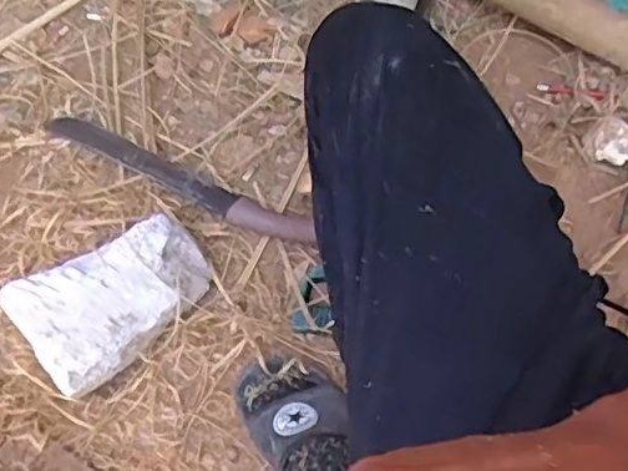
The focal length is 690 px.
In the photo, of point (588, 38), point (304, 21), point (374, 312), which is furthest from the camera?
point (304, 21)

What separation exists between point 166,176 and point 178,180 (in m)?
0.018

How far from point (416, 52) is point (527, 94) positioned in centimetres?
46.0

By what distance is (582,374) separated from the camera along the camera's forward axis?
0.412 m

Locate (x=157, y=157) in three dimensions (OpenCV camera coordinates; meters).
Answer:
(-0.199, -0.099, 0.887)

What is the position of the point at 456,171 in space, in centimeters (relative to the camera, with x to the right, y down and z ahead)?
(9.7, -4.3, 46.7)

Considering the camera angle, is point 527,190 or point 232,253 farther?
point 232,253

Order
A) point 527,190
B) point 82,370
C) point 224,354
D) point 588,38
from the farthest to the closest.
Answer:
point 588,38 → point 224,354 → point 82,370 → point 527,190

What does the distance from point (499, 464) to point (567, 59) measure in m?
0.824

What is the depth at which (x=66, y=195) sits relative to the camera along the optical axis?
0.863 meters

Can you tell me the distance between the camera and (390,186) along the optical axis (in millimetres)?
465

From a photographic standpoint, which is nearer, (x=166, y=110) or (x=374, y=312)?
(x=374, y=312)

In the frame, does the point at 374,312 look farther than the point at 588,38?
No

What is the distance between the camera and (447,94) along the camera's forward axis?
0.497 metres

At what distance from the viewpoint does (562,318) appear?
0.435m

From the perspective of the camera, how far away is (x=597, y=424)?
195 millimetres

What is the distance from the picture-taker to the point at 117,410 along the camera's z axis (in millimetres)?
760

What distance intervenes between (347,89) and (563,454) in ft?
1.188

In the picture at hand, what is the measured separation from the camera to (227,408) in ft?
2.455

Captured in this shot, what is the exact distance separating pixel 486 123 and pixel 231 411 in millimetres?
421

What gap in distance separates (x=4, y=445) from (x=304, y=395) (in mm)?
322

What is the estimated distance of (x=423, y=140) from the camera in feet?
1.556

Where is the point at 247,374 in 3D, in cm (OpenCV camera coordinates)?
(-7.2, 15.1, 75.4)
